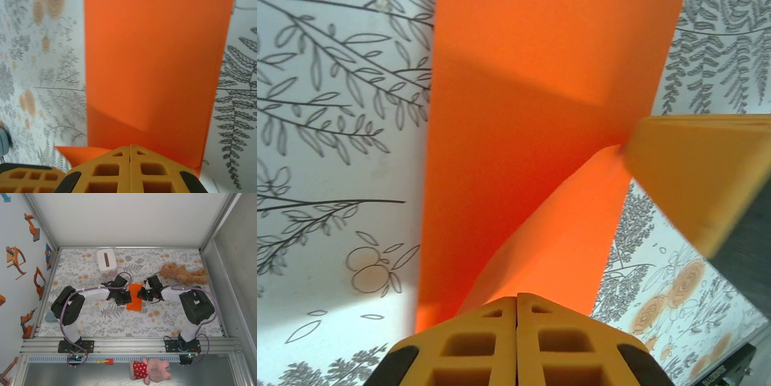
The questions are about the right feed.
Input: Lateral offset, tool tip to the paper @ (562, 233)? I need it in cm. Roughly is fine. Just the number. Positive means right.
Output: 2
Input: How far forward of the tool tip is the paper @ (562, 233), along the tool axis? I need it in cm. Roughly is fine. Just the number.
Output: 4
